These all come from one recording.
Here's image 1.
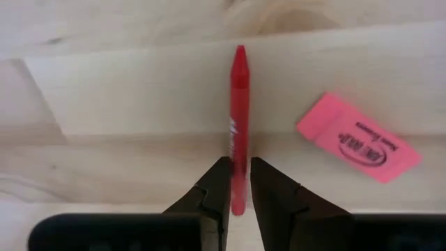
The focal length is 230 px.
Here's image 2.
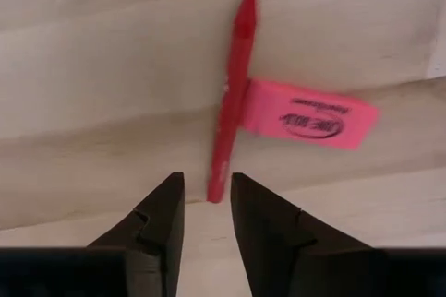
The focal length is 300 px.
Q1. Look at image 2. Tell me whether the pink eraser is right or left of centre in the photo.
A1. Right

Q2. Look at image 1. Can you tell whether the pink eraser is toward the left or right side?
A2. Right

